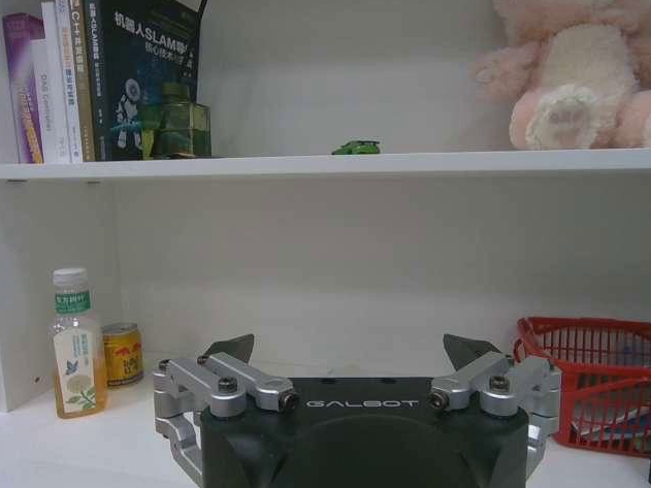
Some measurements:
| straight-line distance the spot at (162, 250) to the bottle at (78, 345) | 24.6 centimetres |
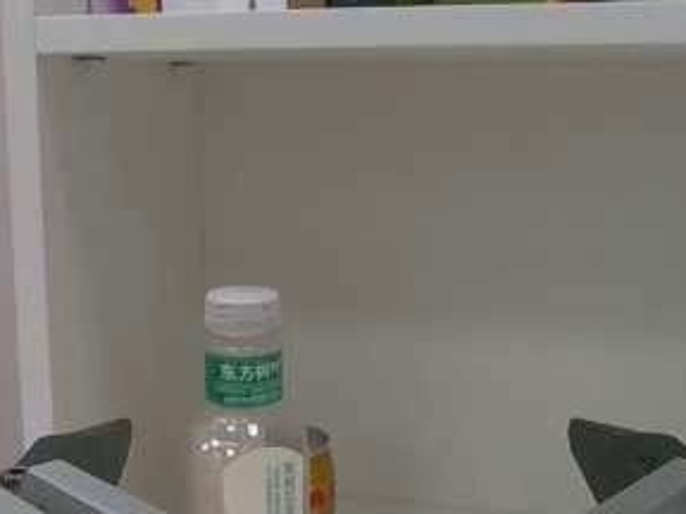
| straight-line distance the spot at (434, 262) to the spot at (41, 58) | 32.4 centimetres |
